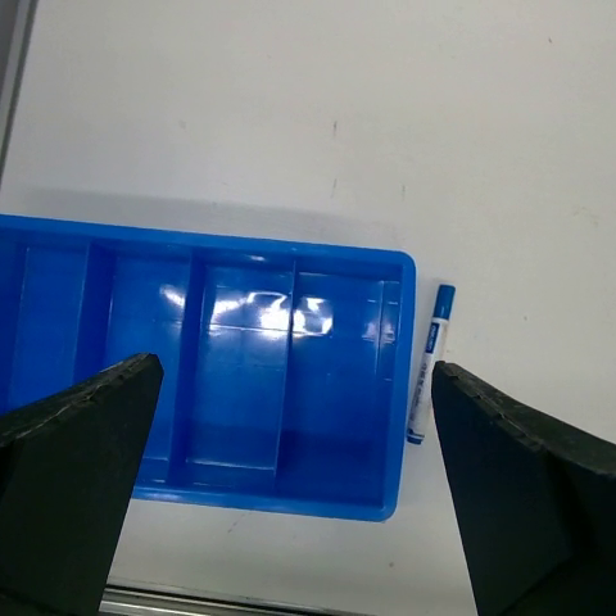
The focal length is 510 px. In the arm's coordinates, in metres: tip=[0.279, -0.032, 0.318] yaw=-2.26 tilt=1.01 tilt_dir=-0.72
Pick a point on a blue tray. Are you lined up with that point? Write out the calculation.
Blue tray: at (280, 340)
Going straight down, the gripper lands at: (293, 373)
Offset right in the image ≈ -0.012 m
Offset up in the image ≈ 0.029 m
Image right, in the arm's axes = (cos(yaw), sin(yaw)) = (cos(-2.26), sin(-2.26)) = (-0.636, -0.772)
Image up, in the arm's axes = (-sin(yaw), cos(yaw)) = (0.772, -0.636)
Move = offset right × image right + offset up × image up = -0.012 × (-0.636, -0.772) + 0.029 × (0.772, -0.636) = (0.030, -0.009) m
New position = tip + move = (0.279, -0.032) + (0.030, -0.009) = (0.309, -0.041) m
Distance to move = √(0.030² + (-0.009)²) = 0.031 m
Lined up (within 0.02 m)? 0.031 ≥ 0.02, so no
